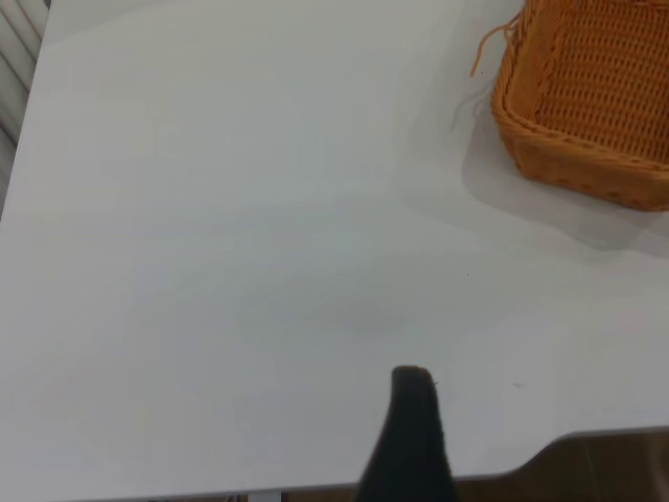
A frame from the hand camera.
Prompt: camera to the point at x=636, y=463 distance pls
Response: 102.9 cm

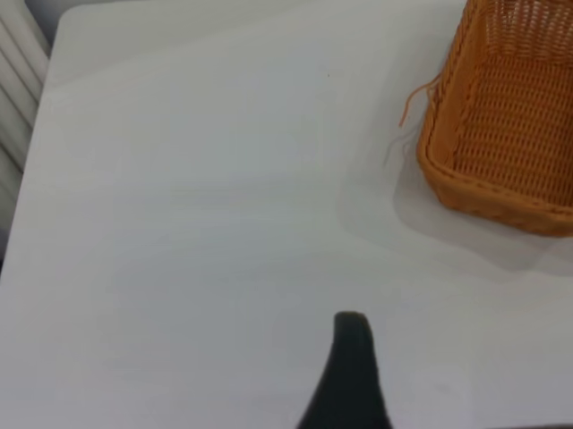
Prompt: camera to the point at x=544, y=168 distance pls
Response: 58.2 cm

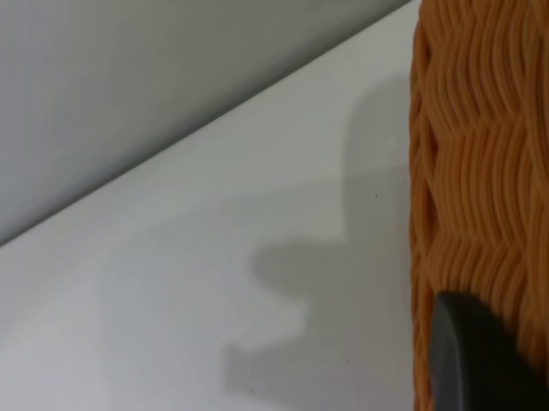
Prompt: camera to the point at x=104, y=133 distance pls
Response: 34.4 cm

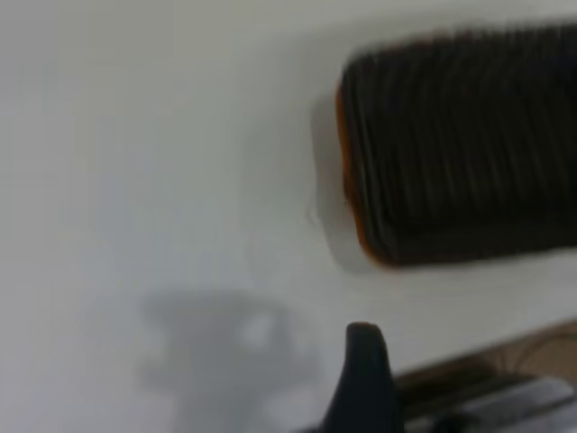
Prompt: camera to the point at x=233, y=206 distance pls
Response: 57.5 cm

